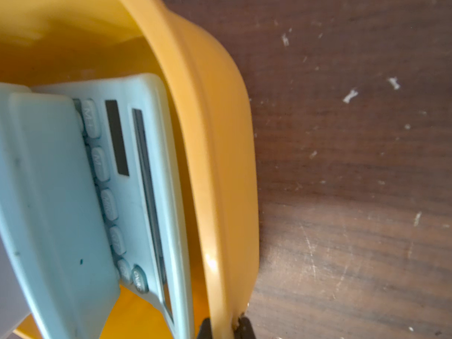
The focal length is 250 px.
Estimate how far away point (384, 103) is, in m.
0.092
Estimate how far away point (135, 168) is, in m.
0.112
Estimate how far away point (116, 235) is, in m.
0.136
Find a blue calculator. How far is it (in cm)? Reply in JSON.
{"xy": [72, 147], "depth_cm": 11.4}
